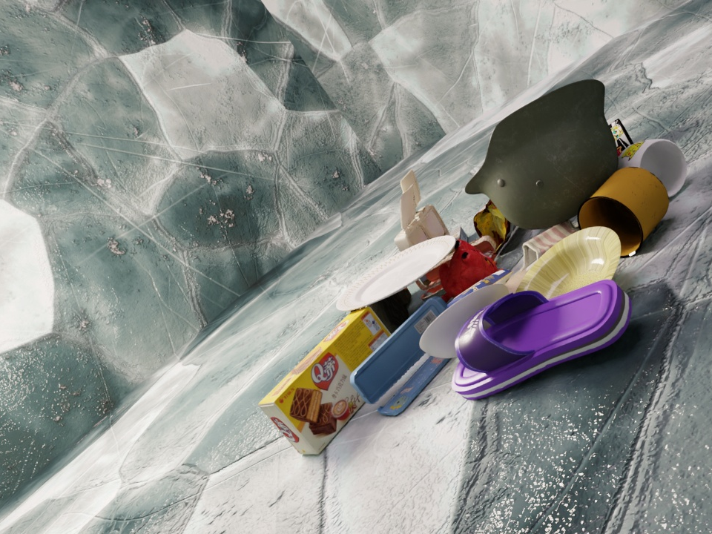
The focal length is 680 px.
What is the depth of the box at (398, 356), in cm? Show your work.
Opposite edges: (358, 391), (446, 305)
Actual span ≈ 18.7 cm
Apparent span = √((446 - 358)² + (391 - 305)²) = 123 px
Depth = focal length × actual span / apparent span = 680 × 18.7 / 123 = 103.4 cm
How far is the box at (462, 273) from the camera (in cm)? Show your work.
Opposite edges: (442, 298), (492, 258)
Actual span ≈ 12.3 cm
Apparent span = √((492 - 442)² + (298 - 258)²) = 64 px
Depth = focal length × actual span / apparent span = 680 × 12.3 / 64 = 130.7 cm
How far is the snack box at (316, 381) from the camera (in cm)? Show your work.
Opposite edges: (282, 435), (387, 330)
Actual span ≈ 23.8 cm
Apparent span = √((387 - 282)² + (435 - 330)²) = 148 px
Depth = focal length × actual span / apparent span = 680 × 23.8 / 148 = 109.4 cm
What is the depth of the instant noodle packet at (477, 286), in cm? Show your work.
Opposite edges: (448, 302), (510, 271)
Actual span ≈ 10.3 cm
Apparent span = √((510 - 448)² + (302 - 271)²) = 69 px
Depth = focal length × actual span / apparent span = 680 × 10.3 / 69 = 101.5 cm
